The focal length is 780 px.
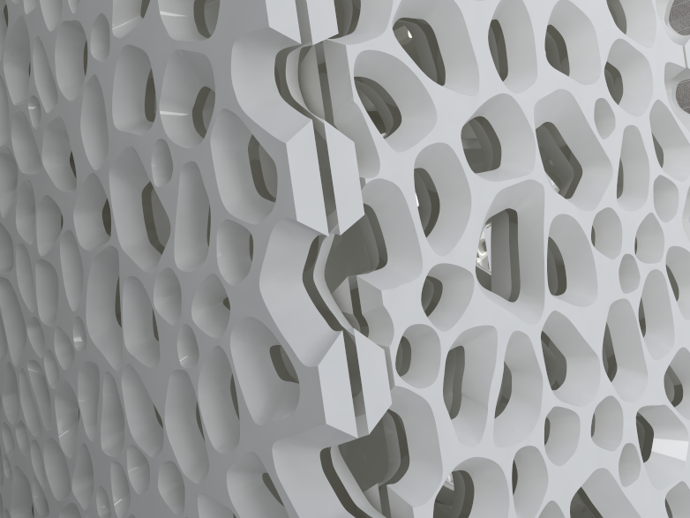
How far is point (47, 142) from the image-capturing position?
1.75m

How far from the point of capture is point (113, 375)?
1577 millimetres

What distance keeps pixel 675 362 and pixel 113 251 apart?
47.0 inches

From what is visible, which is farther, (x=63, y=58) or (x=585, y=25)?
(x=63, y=58)

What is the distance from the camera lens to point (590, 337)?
143 centimetres

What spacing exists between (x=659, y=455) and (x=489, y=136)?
0.74 m

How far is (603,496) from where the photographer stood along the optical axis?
1457mm

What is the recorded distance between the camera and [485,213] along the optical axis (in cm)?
128

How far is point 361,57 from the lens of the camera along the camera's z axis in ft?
3.80

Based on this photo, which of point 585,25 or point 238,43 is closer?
point 238,43

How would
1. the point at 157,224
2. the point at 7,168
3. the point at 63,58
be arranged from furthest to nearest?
the point at 7,168
the point at 63,58
the point at 157,224

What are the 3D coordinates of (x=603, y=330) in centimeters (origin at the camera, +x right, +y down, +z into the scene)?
(48, 13, 146)

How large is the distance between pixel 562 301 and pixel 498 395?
20 cm

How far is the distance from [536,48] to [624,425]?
715 millimetres

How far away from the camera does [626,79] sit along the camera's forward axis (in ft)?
5.49

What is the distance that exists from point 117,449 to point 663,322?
1170 millimetres

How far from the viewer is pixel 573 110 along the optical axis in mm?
1487

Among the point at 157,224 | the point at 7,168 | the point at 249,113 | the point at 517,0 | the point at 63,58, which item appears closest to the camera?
the point at 249,113

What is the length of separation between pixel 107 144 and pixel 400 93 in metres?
0.67

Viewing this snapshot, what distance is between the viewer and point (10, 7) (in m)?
1.82

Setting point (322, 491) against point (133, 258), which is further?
point (133, 258)

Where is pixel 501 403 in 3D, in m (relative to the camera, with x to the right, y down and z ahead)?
(0.29, 0.26, 1.43)

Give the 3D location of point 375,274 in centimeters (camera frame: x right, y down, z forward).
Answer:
(5, 2, 117)
